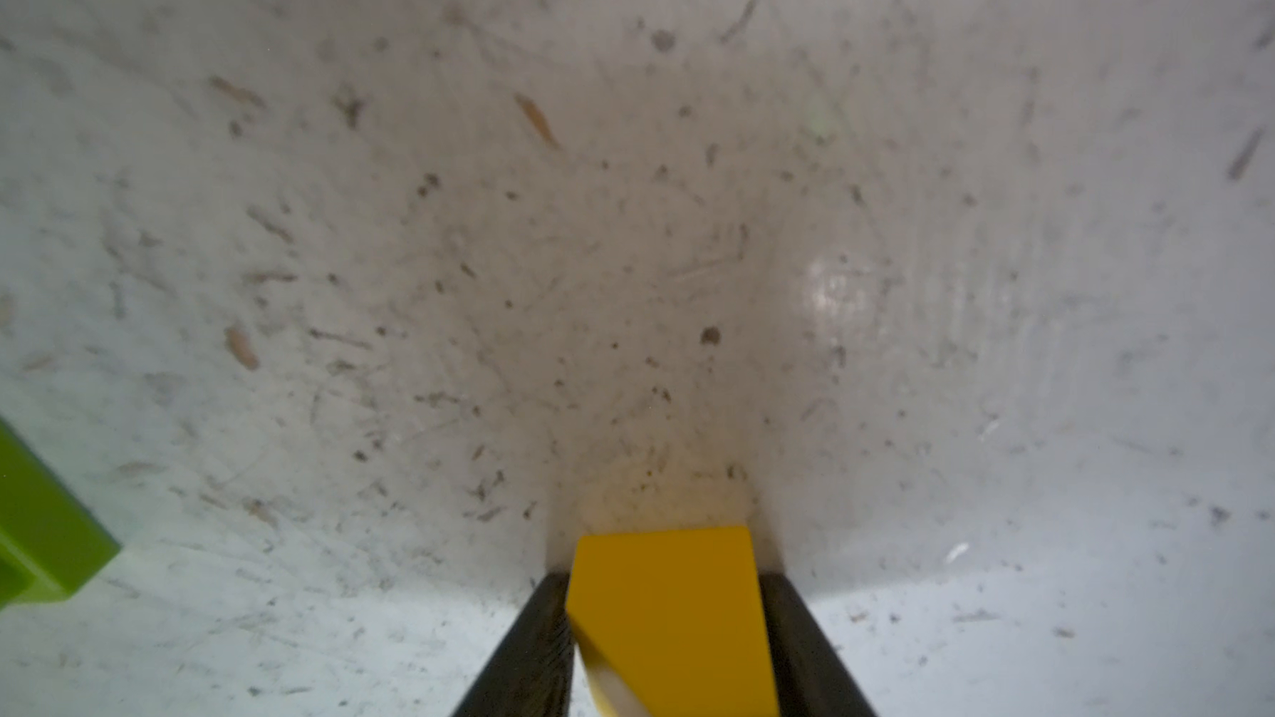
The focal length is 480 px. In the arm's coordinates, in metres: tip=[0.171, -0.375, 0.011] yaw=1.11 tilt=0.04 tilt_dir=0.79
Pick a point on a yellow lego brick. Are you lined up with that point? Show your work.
Yellow lego brick: pixel (671, 613)
Spot straight below the gripper: (665, 598)
Offset right in the image ≈ 0.001 m
Offset up in the image ≈ 0.019 m (measured parallel to the ground, though from here the point appears below the landing spot)
Image right, in the arm's axes = (cos(yaw), sin(yaw)) = (cos(1.11), sin(1.11)) = (0.445, 0.896)
Image up, in the arm's axes = (-sin(yaw), cos(yaw)) = (-0.896, 0.445)
Move = offset right * image right + offset up * image up = 0.001 * (0.445, 0.896) + 0.019 * (-0.896, 0.445) = (-0.017, 0.009) m
Goal = tip + move = (0.171, -0.375) + (-0.017, 0.009) = (0.154, -0.366) m
Distance to move = sqrt((-0.017)^2 + 0.009^2) = 0.019 m
Lined up (within 0.02 m)? 0.019 < 0.02, so yes
